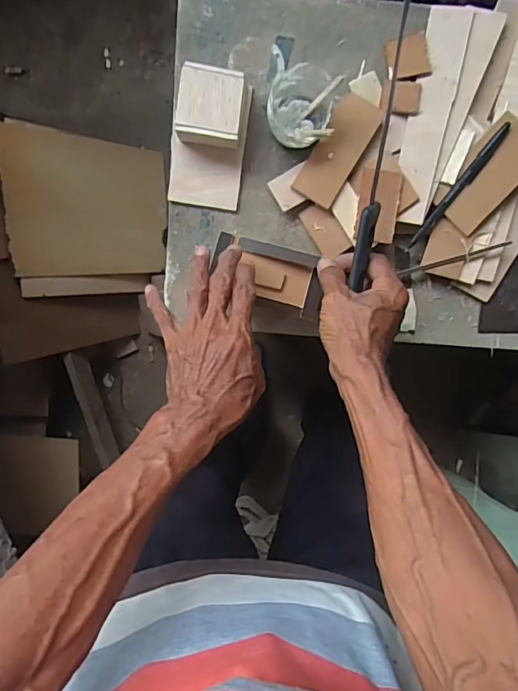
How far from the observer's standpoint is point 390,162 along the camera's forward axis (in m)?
0.506

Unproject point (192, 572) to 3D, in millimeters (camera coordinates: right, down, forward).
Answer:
(-60, 205, 440)

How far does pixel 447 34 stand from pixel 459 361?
78.7 cm

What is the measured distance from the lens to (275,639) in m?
0.341

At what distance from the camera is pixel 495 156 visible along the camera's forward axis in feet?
1.623

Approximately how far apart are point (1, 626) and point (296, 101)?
0.500 meters

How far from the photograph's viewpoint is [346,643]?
375 mm

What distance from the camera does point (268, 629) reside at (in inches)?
13.81

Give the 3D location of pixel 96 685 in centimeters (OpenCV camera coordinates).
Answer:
(-11.7, 24.3, 34.6)

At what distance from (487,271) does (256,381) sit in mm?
292

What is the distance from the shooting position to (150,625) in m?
0.381

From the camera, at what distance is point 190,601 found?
15.45 inches

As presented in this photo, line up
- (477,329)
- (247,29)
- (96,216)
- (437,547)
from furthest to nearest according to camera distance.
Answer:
(96,216)
(477,329)
(247,29)
(437,547)

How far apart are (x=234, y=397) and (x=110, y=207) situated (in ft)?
2.296

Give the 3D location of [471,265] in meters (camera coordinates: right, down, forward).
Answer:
(0.223, -0.084, 0.516)

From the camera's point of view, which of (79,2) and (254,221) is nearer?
(254,221)

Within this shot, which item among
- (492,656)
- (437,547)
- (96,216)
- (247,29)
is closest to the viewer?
(492,656)

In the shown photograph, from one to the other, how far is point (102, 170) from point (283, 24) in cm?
54.7

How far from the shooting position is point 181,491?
0.635 metres

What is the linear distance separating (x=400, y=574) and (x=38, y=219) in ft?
2.709

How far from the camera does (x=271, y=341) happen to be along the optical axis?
111.6cm

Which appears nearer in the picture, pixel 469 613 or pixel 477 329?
pixel 469 613

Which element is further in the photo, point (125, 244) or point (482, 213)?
point (125, 244)
